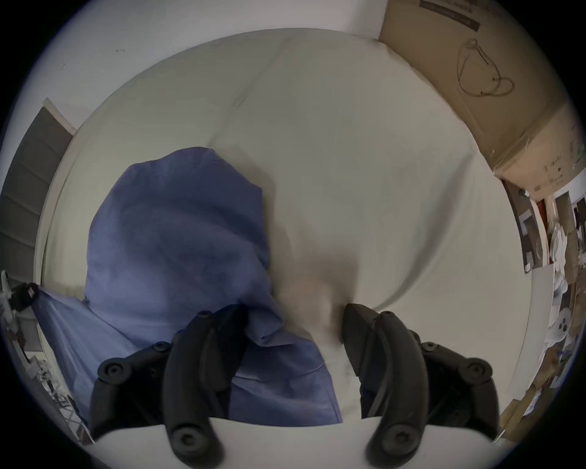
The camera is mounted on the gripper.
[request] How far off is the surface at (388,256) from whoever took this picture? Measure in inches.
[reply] The z-distance from the camera to the surface at (388,256) is 4.0 inches.
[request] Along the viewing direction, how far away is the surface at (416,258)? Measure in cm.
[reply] The surface at (416,258) has a depth from the camera of 10.1 centimeters.
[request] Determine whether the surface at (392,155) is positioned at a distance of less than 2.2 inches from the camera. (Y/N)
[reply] N
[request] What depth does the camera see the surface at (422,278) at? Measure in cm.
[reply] The distance from the camera to the surface at (422,278) is 9.8 centimeters.
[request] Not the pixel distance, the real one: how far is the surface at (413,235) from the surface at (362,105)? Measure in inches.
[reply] The vector from the surface at (413,235) to the surface at (362,105) has a length of 5.6 inches.
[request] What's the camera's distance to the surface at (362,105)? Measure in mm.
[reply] From the lens, the surface at (362,105) is about 140 millimeters away.
